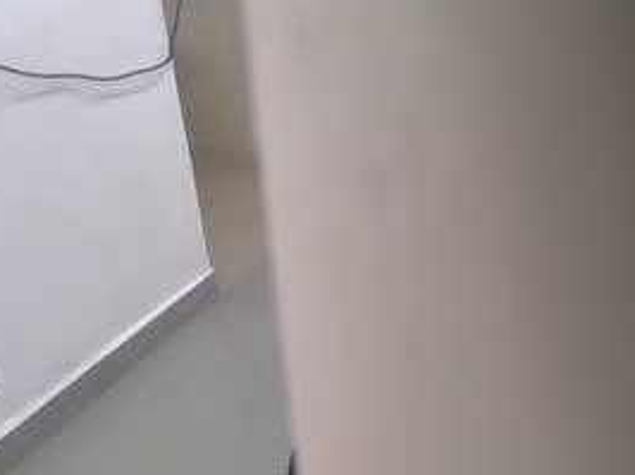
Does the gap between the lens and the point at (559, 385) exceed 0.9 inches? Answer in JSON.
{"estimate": true}

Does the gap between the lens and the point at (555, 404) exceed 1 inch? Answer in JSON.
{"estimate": true}

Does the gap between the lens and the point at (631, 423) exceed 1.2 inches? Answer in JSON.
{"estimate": true}

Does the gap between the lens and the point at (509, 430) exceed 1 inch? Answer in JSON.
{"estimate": true}

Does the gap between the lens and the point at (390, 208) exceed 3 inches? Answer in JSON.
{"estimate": false}

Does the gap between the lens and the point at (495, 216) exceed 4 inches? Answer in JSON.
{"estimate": false}

